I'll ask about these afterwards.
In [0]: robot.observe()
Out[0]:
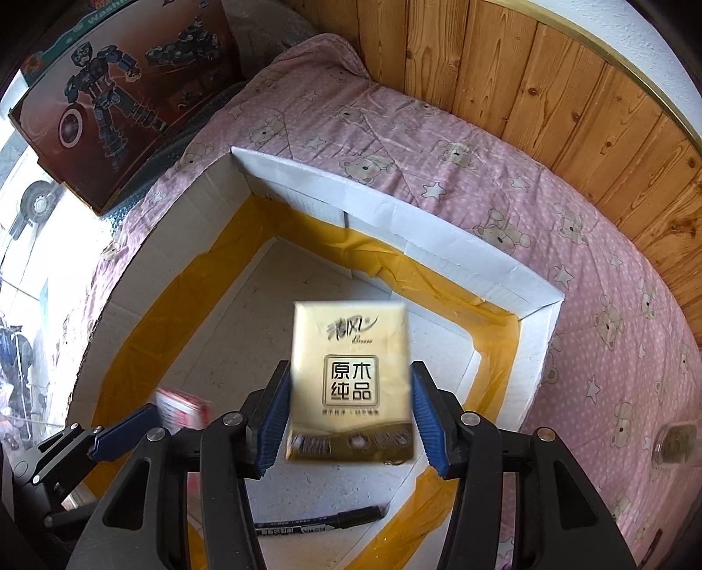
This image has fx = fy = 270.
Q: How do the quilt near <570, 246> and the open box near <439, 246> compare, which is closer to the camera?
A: open box
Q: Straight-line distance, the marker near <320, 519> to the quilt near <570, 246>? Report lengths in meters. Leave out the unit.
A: 0.384
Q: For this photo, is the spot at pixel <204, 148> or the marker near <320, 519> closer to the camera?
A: marker near <320, 519>
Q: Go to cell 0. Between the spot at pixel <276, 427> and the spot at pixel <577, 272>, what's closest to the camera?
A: spot at pixel <276, 427>
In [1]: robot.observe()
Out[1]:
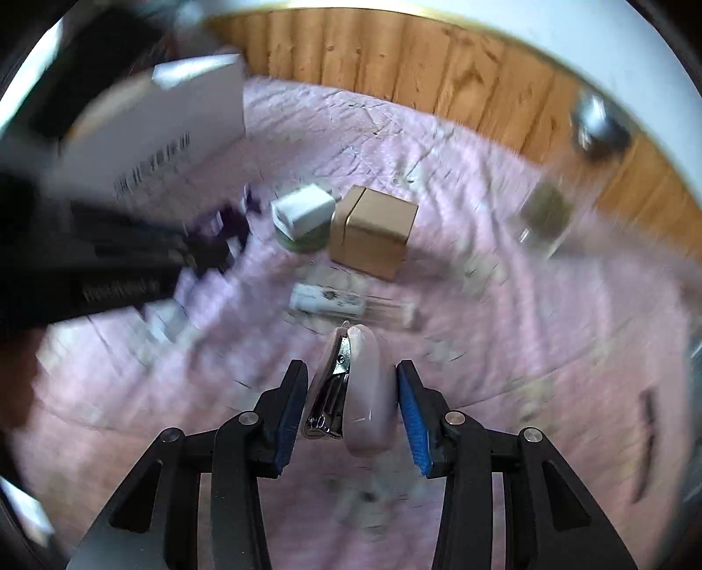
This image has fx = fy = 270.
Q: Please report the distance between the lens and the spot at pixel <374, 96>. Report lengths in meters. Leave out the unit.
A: 0.438
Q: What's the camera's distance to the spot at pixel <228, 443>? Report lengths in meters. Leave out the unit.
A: 0.062
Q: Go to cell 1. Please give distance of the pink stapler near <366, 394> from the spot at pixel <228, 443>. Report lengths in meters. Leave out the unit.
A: 0.048
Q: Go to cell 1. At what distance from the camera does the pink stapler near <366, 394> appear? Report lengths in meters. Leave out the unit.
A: 0.088
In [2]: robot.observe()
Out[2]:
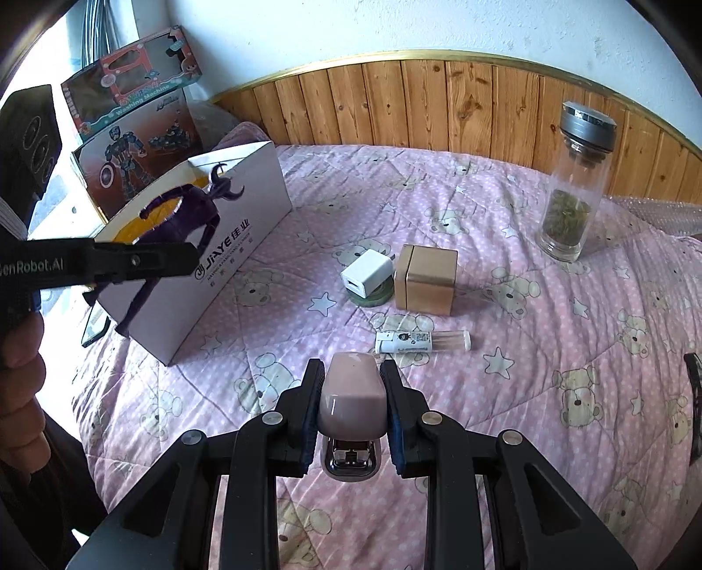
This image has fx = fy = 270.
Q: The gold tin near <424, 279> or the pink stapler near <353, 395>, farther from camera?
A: gold tin
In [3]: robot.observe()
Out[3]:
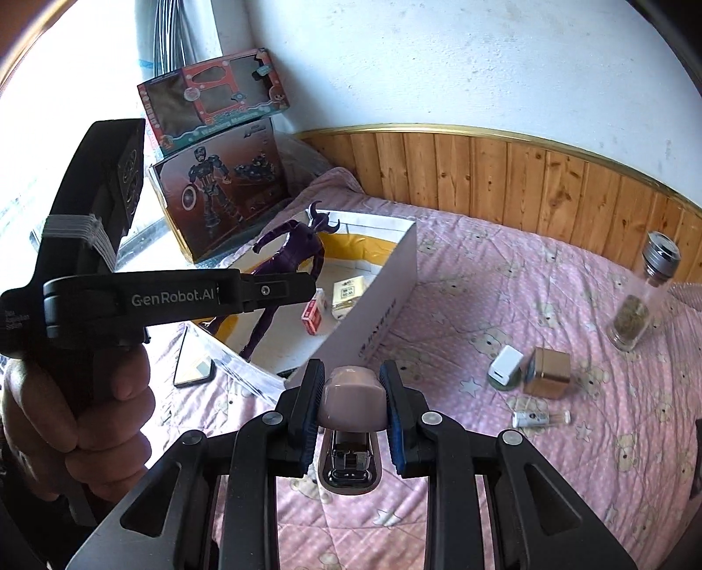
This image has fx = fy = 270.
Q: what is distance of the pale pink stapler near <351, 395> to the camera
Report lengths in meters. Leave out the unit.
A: 0.088
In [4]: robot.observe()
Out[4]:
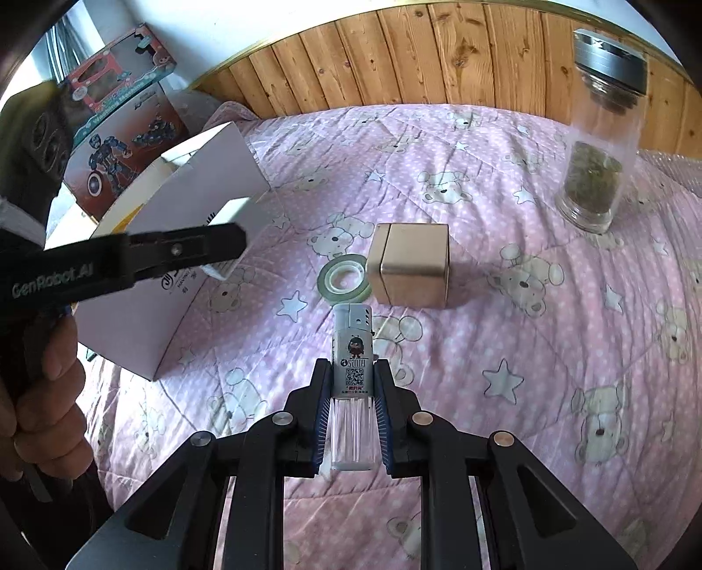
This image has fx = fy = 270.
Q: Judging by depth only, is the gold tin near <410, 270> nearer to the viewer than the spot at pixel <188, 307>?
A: Yes.
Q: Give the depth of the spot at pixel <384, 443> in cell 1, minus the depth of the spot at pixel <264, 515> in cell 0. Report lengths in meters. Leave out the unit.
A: -0.088
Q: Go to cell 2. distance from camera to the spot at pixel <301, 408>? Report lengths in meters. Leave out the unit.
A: 0.084
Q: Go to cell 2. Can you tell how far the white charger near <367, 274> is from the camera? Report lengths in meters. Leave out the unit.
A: 0.247
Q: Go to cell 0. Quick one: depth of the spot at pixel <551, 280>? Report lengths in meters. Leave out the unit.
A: 0.229
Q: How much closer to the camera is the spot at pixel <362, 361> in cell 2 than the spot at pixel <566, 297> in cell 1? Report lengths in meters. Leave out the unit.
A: 0.104
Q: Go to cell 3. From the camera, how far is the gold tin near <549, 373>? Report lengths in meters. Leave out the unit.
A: 0.241
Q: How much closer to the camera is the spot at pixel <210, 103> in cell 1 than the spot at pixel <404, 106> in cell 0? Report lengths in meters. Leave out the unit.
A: 0.131
